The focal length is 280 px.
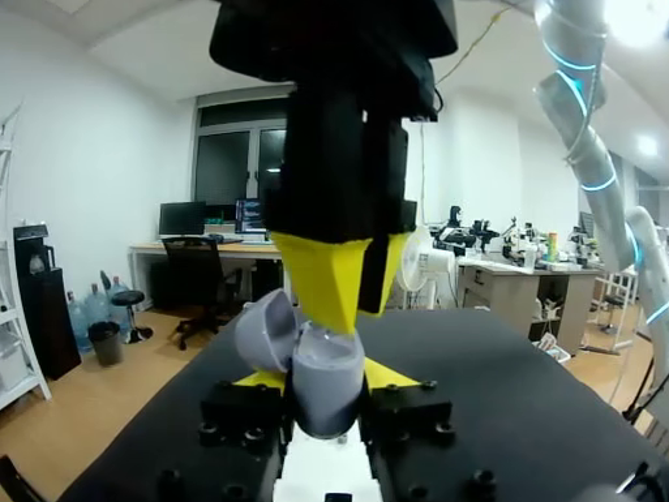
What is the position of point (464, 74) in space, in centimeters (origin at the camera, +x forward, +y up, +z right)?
(214.9, 180.0, 134.5)

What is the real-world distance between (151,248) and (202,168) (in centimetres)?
137.4

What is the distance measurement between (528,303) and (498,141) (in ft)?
6.718

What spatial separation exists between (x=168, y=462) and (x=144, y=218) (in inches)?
114.65

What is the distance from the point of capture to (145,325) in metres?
2.069

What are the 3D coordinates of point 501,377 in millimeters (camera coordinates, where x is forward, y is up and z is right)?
(357, -207, 278)

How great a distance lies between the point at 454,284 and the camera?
6.609 feet

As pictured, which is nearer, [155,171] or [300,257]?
[300,257]

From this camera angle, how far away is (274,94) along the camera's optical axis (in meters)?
2.793

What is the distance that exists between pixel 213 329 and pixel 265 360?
231.9 centimetres

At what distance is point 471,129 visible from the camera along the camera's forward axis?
2537 millimetres

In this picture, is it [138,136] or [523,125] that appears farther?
[523,125]

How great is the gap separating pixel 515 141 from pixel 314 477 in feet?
11.368

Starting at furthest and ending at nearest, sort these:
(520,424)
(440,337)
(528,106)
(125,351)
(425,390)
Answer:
(528,106), (125,351), (440,337), (520,424), (425,390)

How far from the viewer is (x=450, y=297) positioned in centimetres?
216.8

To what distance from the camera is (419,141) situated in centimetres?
274.9

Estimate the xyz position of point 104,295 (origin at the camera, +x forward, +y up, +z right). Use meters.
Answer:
(1.619, -0.349, -1.847)

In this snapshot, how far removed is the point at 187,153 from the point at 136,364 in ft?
8.501

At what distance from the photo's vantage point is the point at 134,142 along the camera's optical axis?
2.075 metres

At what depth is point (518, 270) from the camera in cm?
134.9

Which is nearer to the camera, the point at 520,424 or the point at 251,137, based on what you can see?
the point at 520,424

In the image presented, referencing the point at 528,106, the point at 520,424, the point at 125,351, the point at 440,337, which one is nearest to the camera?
the point at 520,424

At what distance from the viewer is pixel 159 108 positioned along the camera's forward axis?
234.4 cm
